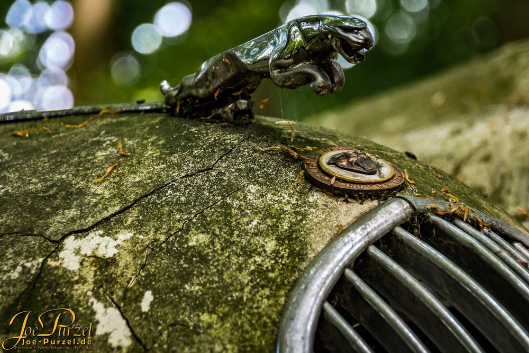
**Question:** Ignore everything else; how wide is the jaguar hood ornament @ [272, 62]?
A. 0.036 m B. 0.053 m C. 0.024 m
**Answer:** A.

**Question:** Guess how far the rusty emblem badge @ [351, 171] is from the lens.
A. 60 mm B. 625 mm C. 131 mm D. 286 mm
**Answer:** D.

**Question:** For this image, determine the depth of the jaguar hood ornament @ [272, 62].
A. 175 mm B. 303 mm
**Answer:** B.

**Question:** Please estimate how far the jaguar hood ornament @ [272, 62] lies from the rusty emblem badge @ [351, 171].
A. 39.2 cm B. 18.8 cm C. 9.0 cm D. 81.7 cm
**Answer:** C.

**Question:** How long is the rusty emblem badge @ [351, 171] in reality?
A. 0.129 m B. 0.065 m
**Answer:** B.

